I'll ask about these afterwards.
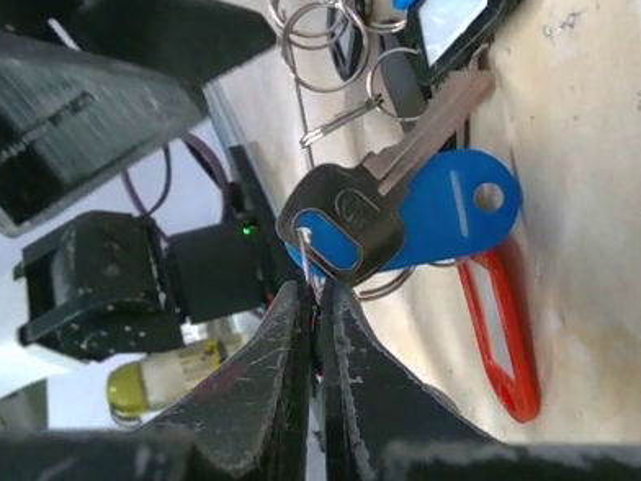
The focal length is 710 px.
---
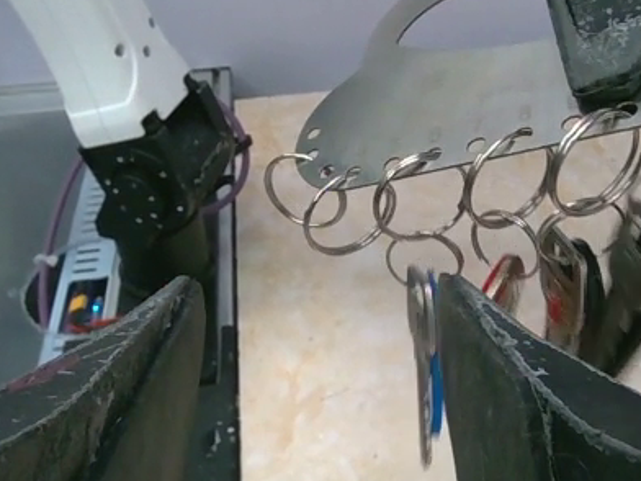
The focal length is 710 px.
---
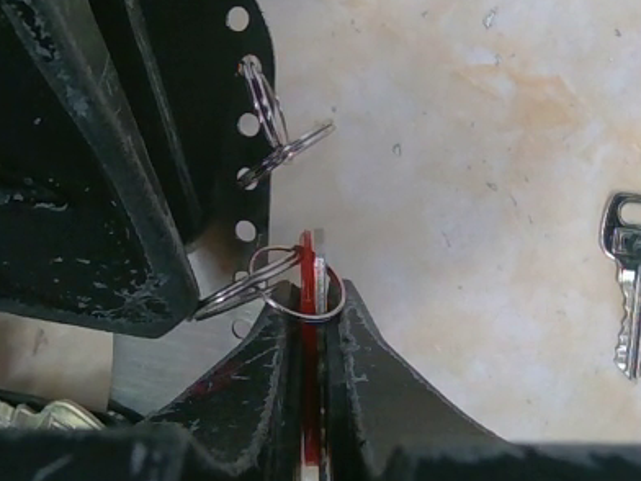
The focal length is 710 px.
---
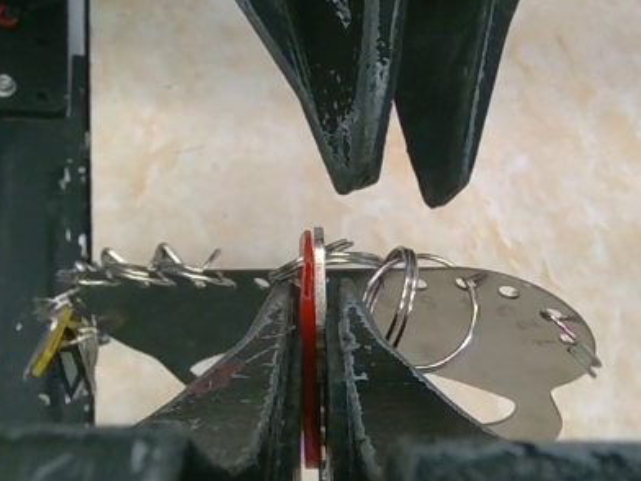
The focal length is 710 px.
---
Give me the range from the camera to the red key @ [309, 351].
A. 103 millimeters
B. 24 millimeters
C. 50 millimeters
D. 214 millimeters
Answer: A
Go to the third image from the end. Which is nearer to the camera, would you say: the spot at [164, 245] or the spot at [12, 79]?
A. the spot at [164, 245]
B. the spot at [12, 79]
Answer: A
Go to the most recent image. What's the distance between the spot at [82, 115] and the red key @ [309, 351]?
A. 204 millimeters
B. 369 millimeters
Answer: B
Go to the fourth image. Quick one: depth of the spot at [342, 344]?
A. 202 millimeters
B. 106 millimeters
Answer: B
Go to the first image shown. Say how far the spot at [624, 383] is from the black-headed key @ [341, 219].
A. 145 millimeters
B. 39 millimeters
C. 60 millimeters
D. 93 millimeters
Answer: C
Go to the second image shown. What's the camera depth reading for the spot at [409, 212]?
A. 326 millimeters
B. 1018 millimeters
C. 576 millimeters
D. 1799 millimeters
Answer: C
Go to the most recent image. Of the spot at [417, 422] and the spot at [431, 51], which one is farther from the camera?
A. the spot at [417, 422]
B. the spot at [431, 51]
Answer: B
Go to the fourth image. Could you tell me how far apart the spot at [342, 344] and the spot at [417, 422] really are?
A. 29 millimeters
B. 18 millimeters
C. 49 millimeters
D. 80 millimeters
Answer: A
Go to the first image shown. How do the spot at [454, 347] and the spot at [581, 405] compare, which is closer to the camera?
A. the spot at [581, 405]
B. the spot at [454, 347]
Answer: A
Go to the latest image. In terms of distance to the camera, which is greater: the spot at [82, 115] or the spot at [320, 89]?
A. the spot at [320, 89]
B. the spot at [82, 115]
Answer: B
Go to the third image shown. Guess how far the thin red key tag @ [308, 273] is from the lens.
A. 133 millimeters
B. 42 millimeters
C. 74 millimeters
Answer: A
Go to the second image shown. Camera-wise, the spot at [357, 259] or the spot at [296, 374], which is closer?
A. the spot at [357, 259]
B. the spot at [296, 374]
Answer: B
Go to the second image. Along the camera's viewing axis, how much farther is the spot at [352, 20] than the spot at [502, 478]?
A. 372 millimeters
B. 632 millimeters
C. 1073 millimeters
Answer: B
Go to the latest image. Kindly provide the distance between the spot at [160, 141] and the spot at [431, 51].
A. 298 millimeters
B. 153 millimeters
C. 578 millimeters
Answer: A
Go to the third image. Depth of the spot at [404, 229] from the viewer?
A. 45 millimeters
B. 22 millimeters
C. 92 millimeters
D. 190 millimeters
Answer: D
